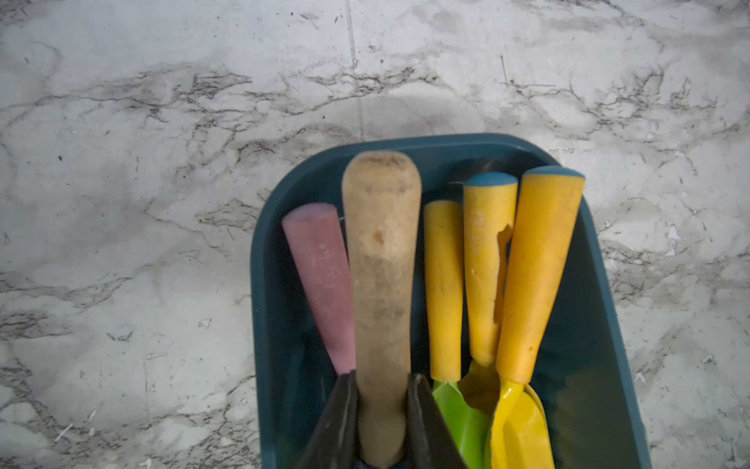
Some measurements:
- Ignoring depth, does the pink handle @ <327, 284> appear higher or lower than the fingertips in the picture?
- higher
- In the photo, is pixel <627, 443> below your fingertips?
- yes
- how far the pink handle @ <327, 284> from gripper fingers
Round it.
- 5 centimetres
